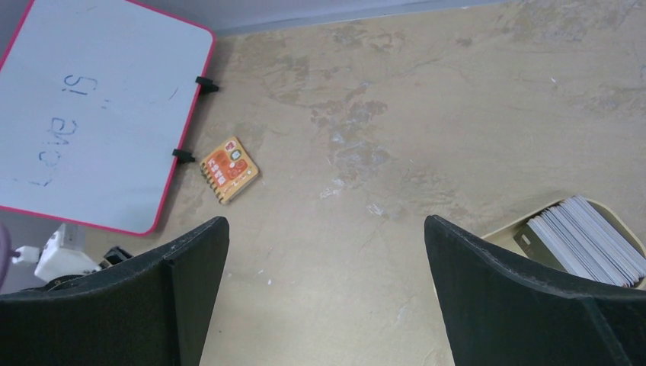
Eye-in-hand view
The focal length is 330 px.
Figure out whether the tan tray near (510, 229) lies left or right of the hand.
Right, that's it.

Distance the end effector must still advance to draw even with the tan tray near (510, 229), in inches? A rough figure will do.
5 inches more.

